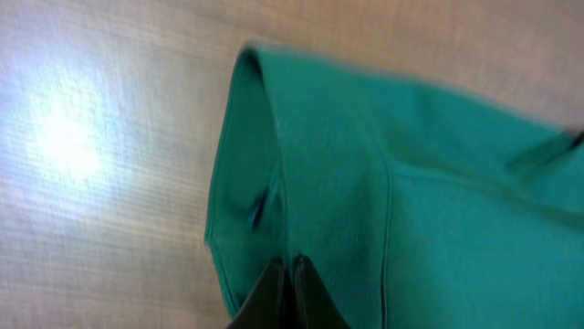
The estimated depth of the point at 67,170 from the camera is 14.4 cm.
From the lens, the point at 166,190 is about 15.7 cm away.
As far as I can tell, the point at 90,219 is 14.5 cm from the camera.
